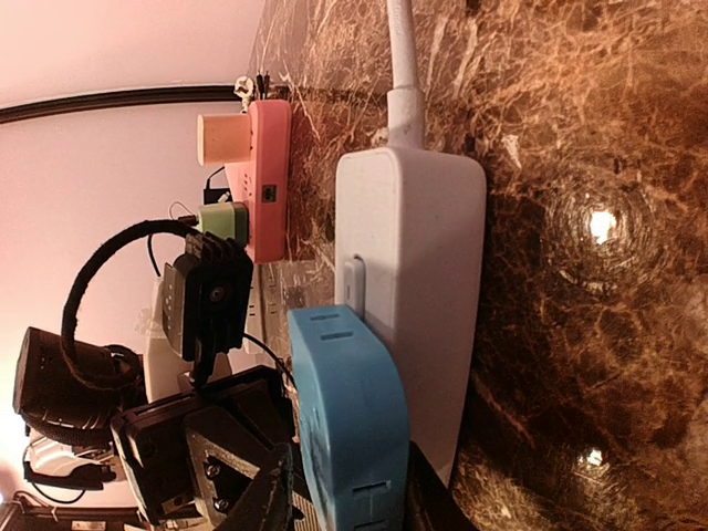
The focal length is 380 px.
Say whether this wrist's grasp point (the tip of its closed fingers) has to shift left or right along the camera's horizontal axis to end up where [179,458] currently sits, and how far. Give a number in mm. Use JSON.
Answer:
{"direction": "left", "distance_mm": 78}

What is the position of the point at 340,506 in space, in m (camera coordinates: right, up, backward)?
(-0.001, -0.049, -0.067)

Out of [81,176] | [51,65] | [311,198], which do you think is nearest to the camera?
[311,198]

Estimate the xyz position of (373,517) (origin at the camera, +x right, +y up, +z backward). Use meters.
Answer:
(0.006, -0.055, -0.070)

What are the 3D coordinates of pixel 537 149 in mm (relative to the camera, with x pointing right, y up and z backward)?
(42, 25, -72)

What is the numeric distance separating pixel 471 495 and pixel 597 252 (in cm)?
8.4

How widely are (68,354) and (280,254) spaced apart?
0.731 ft

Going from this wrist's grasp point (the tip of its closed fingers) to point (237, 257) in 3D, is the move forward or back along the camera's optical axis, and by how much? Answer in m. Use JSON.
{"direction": "forward", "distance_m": 0.063}

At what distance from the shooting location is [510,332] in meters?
0.086

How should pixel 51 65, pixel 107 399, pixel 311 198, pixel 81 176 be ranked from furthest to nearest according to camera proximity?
1. pixel 81 176
2. pixel 51 65
3. pixel 311 198
4. pixel 107 399

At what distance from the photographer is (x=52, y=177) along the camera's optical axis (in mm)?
668

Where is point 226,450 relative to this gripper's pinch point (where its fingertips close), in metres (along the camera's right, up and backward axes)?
(-0.049, -0.024, -0.044)

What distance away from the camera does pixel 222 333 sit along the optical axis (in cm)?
16.4

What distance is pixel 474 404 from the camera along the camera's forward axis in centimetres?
9.9

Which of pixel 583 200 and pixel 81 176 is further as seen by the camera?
pixel 81 176

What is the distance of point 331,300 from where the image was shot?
22.2 cm

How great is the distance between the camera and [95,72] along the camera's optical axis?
1.912 feet

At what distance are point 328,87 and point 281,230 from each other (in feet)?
0.527

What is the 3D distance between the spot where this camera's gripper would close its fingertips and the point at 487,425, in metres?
0.040

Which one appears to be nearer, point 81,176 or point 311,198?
point 311,198

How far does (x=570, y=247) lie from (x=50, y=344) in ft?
0.815

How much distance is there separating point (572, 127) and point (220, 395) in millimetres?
178

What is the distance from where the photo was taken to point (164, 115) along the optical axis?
75.0cm

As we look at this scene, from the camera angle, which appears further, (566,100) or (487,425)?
(487,425)

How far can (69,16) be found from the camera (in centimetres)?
37.7

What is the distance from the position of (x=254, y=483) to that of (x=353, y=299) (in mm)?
53

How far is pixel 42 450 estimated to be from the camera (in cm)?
28.1
